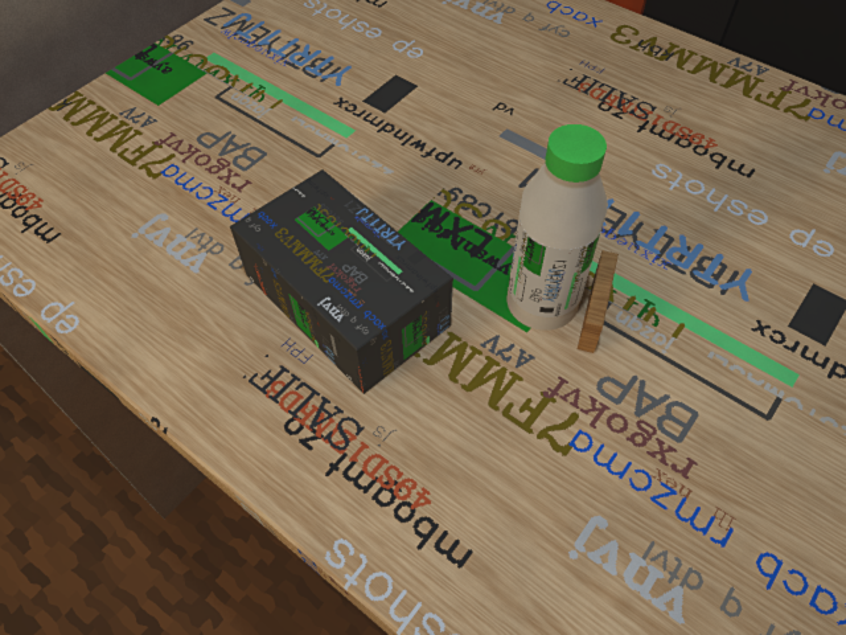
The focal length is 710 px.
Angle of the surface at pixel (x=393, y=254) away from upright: 90°
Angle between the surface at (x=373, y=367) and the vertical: 0°
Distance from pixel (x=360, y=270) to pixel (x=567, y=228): 126mm
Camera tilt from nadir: 34°
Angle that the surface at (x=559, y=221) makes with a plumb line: 22°
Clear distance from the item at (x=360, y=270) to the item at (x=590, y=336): 83mm
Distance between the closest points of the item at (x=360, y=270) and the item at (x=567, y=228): 42mm
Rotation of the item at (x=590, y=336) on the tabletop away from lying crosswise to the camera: 72°
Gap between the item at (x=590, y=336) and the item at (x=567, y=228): 5mm
